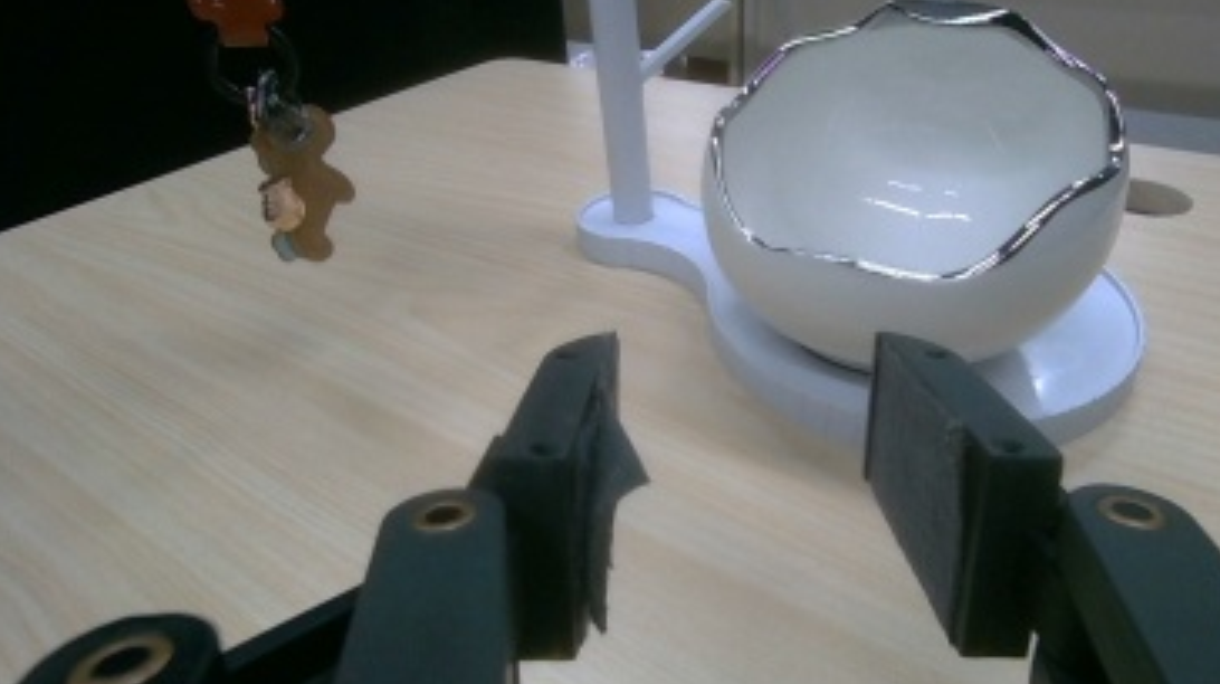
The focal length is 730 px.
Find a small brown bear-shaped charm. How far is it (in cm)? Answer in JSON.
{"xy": [306, 186], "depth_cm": 25.8}
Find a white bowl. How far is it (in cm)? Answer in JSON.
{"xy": [920, 165], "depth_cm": 28.5}
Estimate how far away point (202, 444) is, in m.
0.261
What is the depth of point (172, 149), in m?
0.900
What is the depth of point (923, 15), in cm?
24.3
